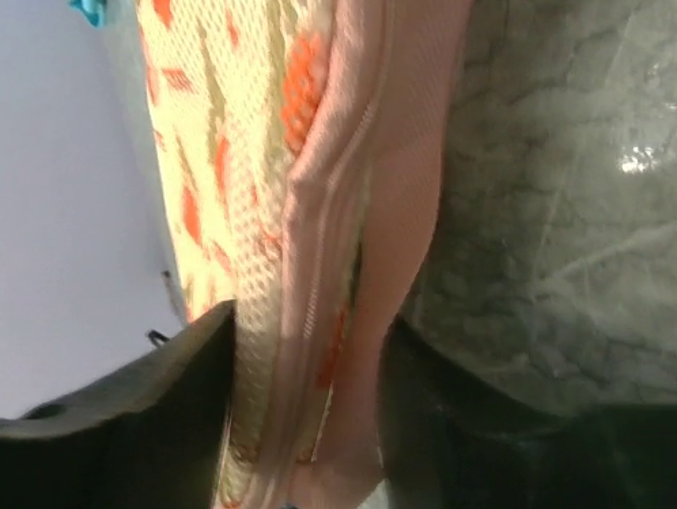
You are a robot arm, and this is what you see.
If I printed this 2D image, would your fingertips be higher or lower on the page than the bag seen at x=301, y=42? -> Lower
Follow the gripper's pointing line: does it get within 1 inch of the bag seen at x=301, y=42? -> Nope
